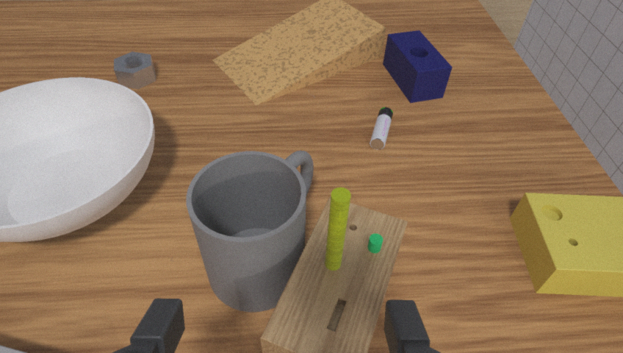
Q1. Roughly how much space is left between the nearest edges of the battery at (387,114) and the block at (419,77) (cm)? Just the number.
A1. 3.7

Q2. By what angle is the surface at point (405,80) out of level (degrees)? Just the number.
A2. 90

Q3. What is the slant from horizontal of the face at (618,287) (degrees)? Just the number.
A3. 90

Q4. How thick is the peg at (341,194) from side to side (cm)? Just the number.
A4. 1.0

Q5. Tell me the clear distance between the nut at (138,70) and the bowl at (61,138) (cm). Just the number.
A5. 7.0

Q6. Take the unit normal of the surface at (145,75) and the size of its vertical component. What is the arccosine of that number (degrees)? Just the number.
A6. 90

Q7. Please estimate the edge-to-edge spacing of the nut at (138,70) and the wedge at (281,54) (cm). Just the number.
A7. 6.6

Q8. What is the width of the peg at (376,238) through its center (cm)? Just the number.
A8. 0.8

